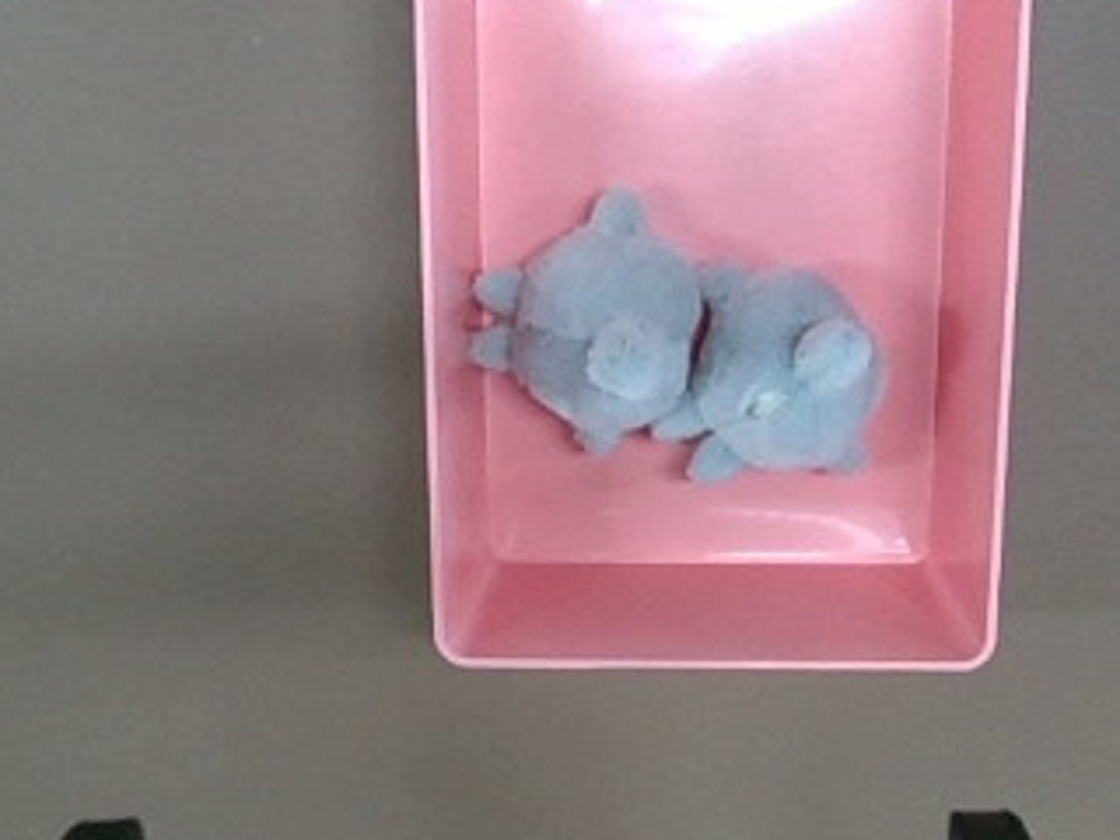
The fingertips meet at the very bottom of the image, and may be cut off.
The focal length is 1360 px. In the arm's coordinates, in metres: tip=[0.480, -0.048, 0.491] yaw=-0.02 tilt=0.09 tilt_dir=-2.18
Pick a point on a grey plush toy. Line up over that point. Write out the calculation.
Grey plush toy: at (673, 355)
Spot straight below the gripper: (651, 296)
Error right in the image ≈ 0.009 m
Error up in the image ≈ -0.026 m
Image right, in the arm's axes = (cos(yaw), sin(yaw)) = (cos(-0.02), sin(-0.02)) = (1.000, -0.020)
Image up, in the arm's axes = (-sin(yaw), cos(yaw)) = (0.020, 1.000)
Move = error right · image right + error up · image up = 0.009 · (1.000, -0.020) + (-0.026) · (0.020, 1.000) = (0.008, -0.026) m
New position = tip + move = (0.480, -0.048) + (0.008, -0.026) = (0.488, -0.074) m
Distance to move = √(0.008² + (-0.026)²) = 0.027 m
Lined up before the move (within 0.02 m)? 0.027 ≥ 0.02, so no
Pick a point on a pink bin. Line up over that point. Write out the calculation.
Pink bin: at (995, 267)
Spot straight below the gripper: (651, 296)
Error right in the image ≈ 0.144 m
Error up in the image ≈ 0.012 m
Image right, in the arm's axes = (cos(yaw), sin(yaw)) = (cos(-0.02), sin(-0.02)) = (1.000, -0.020)
Image up, in the arm's axes = (-sin(yaw), cos(yaw)) = (0.020, 1.000)
Move = error right · image right + error up · image up = 0.144 · (1.000, -0.020) + 0.012 · (0.020, 1.000) = (0.144, 0.009) m
New position = tip + move = (0.480, -0.048) + (0.144, 0.009) = (0.624, -0.039) m
Distance to move = √(0.144² + 0.009²) = 0.144 m
Lined up before the move (within 0.02 m)? 0.144 ≥ 0.02, so no
